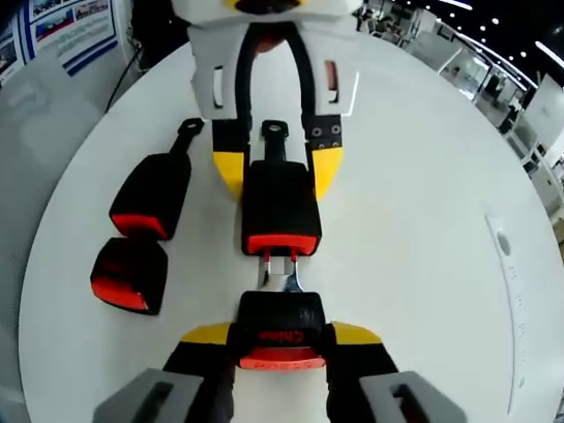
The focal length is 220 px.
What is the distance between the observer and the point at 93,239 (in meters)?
0.14

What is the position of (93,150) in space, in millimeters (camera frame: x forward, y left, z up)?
(201, 245, 88)

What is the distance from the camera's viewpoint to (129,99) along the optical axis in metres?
0.27

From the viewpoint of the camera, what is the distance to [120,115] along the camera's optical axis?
24.5 cm

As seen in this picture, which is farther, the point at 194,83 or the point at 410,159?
the point at 410,159

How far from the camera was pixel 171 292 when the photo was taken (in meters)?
0.13

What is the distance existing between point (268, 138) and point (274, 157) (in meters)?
0.03

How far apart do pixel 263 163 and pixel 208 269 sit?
89 mm

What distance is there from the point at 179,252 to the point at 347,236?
129mm

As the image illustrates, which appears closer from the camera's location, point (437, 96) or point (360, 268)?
point (360, 268)

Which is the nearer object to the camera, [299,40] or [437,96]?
[299,40]

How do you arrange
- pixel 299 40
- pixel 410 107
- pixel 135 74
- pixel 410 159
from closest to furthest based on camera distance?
pixel 299 40 < pixel 410 159 < pixel 410 107 < pixel 135 74

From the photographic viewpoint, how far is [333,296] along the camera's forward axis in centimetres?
14.1

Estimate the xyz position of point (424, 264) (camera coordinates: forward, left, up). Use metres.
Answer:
(0.162, -0.128, -0.044)

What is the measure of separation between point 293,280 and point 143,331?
11.0 cm

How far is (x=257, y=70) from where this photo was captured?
1.115 ft

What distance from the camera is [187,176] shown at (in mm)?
167

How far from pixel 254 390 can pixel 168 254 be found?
112mm

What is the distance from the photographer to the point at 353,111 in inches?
11.25

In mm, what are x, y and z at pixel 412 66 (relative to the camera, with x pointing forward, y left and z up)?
(666, -564, 636)

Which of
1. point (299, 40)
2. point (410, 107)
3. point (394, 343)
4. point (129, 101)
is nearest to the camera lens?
point (299, 40)

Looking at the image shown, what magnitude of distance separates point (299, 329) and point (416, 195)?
18.9 cm

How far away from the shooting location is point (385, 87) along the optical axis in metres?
0.39
